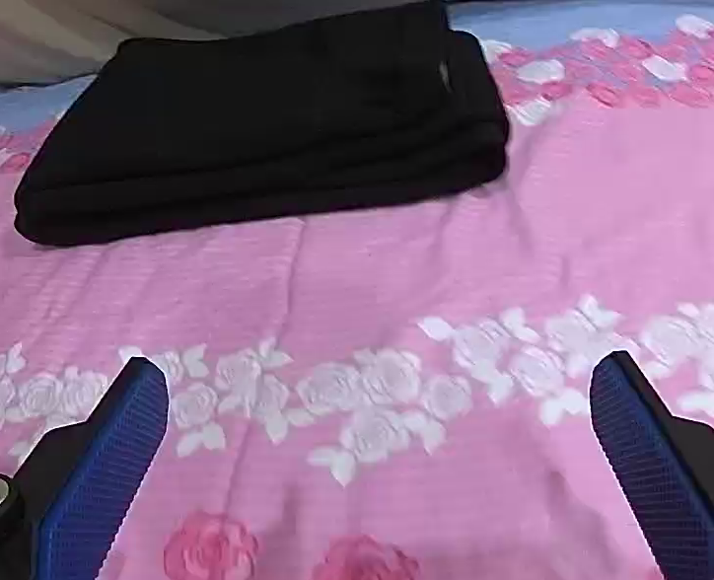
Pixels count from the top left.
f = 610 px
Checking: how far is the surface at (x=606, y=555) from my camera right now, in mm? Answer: About 184 millimeters.
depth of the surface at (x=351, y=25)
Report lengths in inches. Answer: The surface at (x=351, y=25) sits about 16.9 inches away.
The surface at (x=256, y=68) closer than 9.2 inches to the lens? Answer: no
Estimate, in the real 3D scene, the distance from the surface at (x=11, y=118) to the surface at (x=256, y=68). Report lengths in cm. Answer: 33.0 centimeters or so.
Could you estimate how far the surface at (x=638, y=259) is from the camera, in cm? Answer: Maybe 28.3 centimeters.
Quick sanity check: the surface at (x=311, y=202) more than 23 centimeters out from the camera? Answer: yes
